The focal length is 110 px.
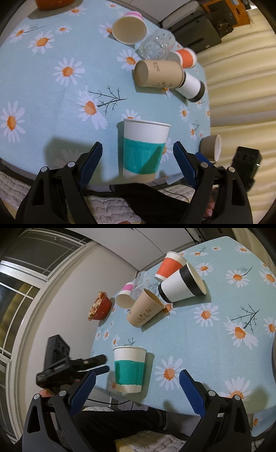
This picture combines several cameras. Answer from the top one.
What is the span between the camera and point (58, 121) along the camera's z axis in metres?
0.12

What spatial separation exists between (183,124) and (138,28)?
0.898 ft

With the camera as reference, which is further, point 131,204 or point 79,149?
point 131,204

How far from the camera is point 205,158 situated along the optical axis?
0.645 ft

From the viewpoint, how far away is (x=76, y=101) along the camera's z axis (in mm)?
144

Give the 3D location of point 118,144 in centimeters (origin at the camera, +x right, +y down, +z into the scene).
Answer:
(-3.4, 5.0, 17.4)

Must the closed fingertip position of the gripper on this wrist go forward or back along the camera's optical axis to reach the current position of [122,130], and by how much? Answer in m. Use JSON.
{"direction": "forward", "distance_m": 0.052}

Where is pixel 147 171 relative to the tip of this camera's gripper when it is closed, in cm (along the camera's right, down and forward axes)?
(1.3, 4.2, 0.2)

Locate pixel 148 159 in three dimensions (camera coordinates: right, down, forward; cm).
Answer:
(1.3, 5.8, 13.1)

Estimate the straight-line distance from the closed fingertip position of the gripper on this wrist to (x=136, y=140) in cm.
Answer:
0.5

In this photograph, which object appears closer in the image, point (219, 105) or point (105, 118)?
point (105, 118)

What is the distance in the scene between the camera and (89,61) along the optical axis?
159mm

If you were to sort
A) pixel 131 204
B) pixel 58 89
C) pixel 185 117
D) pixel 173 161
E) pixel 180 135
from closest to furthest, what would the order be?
1. pixel 58 89
2. pixel 173 161
3. pixel 180 135
4. pixel 185 117
5. pixel 131 204

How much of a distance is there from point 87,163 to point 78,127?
0.08 m

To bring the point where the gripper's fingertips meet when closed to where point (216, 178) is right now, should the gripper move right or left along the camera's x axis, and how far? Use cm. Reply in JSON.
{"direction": "right", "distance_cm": 6.4}

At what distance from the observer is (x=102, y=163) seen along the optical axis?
0.15 m

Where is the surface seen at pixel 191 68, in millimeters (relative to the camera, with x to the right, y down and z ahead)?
(228, -199, 385)

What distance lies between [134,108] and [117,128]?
0.171 feet

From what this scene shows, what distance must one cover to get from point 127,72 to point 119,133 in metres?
0.12

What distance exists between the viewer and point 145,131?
0.13 meters

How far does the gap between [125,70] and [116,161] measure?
0.564 ft

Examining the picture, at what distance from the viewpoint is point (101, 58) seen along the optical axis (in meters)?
0.17

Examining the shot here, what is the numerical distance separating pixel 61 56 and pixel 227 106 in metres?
1.05

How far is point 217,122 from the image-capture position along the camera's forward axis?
0.73 metres

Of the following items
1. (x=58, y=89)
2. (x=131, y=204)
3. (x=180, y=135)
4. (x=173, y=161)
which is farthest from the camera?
(x=131, y=204)

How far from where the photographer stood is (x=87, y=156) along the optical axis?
84mm
